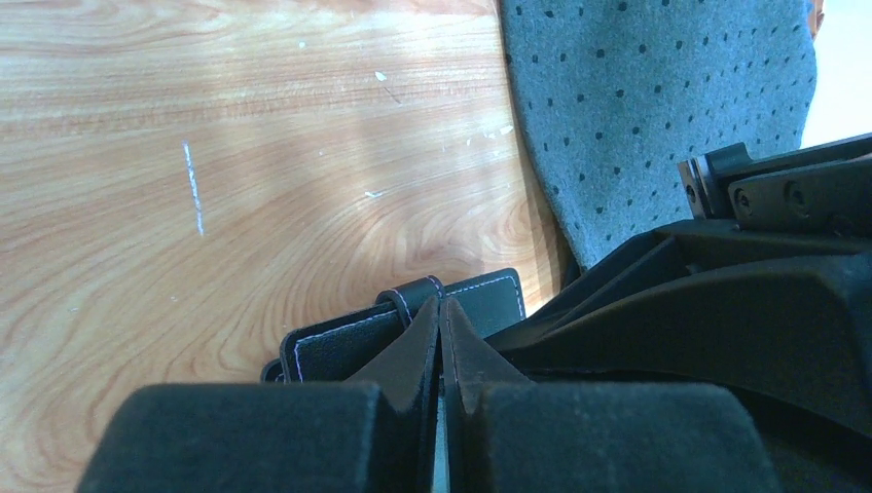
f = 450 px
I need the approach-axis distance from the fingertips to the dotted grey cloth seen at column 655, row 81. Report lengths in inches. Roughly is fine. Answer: About 5 in.
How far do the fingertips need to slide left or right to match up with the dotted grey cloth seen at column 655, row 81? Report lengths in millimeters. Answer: Right: 109 mm.
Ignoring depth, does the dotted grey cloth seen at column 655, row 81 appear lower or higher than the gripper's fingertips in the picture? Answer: Higher.
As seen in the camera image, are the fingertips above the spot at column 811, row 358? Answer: Yes.
